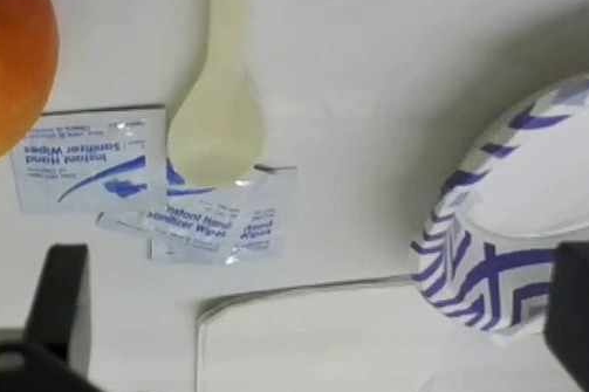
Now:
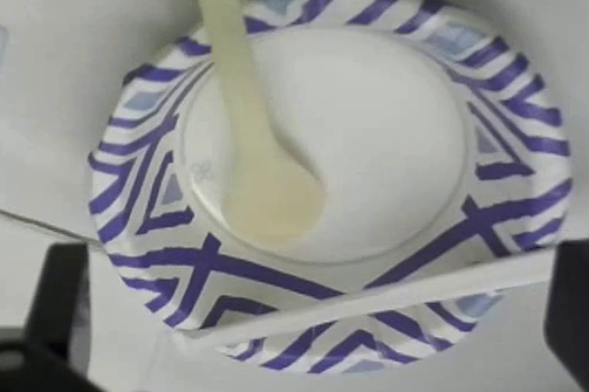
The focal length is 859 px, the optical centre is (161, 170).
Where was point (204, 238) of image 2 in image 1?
[484, 248]
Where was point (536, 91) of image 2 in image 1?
out of view
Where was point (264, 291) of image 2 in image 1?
[542, 271]
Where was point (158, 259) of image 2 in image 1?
[467, 287]
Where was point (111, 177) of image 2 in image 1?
[434, 255]
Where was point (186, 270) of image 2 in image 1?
[484, 283]
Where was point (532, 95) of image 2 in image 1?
out of view
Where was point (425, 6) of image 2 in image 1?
out of view
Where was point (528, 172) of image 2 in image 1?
out of view
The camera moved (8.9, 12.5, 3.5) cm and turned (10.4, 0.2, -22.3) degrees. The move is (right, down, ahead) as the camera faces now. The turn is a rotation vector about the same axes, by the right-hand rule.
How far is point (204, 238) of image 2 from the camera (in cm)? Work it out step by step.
Same point in image 1: (484, 248)
Lens distortion: small
Corrected for the turn = (484, 248) rotated by (-10.4, -0.2, 22.3) degrees = (409, 529)
Parallax in y = 529 - 238 = 291 px
Pixels from centre = 529 - 170 = 359 px
Depth = (focal length · move down - pixels from centre · move ahead) / parallax = (859 · 12.5 - 359 · 3.5) / 291 = (10737.5 - 1256.5) / 291 = 9481 / 291 = 32.6 cm
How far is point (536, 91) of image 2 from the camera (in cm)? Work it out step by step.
Same point in image 1: out of view, so can't triangulate
Depth by eye ≈ 24.2 cm
